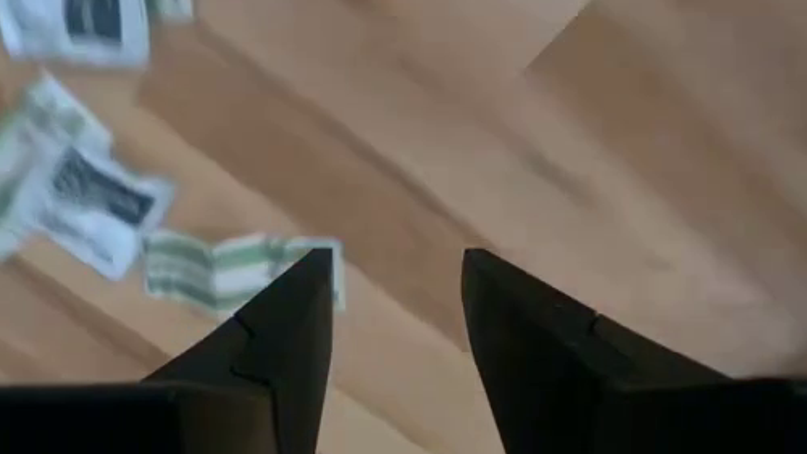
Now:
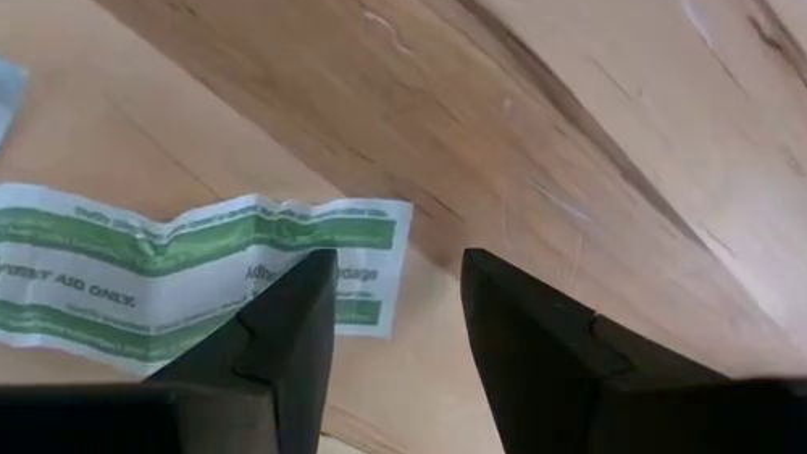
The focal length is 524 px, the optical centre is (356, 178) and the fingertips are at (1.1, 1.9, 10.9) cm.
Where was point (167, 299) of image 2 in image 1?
[220, 283]
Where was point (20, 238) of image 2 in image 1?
[167, 252]
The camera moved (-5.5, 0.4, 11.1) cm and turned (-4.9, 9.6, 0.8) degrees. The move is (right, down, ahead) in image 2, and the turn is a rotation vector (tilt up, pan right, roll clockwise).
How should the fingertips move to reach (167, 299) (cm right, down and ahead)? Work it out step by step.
Same point in image 1: (220, 283)
Lens distortion: small
With the camera's turn undone = (220, 283) rotated by (4.9, -9.6, -0.8) degrees = (125, 244)
Parallax in y = 244 − 299 = -55 px
Pixels from centre = 244 − 178 = 66 px
Depth = (focal length × move down − pixels from centre × move ahead) / parallax = (524 × 0.4 − 66 × 11.1) / (-55) = (209.6 − 732.6) / (-55) = -523 / (-55) = 9.5 cm
Right of the camera = (x − centre x) × depth / focal length = (167 − 356) × 9.5 / 524 = -3.4 cm
Down from the camera = (y − centre y) × depth / focal length = (299 − 178) × 9.5 / 524 = 2.2 cm
From the fingertips = (right, down, depth) − fingertips = (-3.4, 2.2, 9.5) − (1.1, 1.9, 10.9) = (-4.5, 0.3, -1.4) cm
If I closed now, would that point be between the fingertips? maybe
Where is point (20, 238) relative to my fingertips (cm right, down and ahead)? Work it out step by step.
Same point in image 1: (167, 252)
Lens distortion: small
With the camera's turn undone = (167, 252) rotated by (4.9, -9.6, -0.8) degrees = (63, 214)
Parallax in x = 63 − 20 = 43 px
Pixels from centre = 63 − 356 = -293 px
Depth = (focal length × move right − pixels from centre × move ahead) / parallax = (524 × (-5.5) − (-293) × 11.1) / 43 = (-2882 − (-3252.3)) / 43 = 370.3 / 43 = 8.6 cm
Right of the camera = (x − centre x) × depth / focal length = (20 − 356) × 8.6 / 524 = -5.5 cm
Down from the camera = (y − centre y) × depth / focal length = (238 − 178) × 8.6 / 524 = 1.0 cm
From the fingertips = (right, down, depth) − fingertips = (-5.5, 1.0, 8.6) − (1.1, 1.9, 10.9) = (-6.6, -0.9, -2.3) cm
If I closed now, would that point be between the fingertips? no
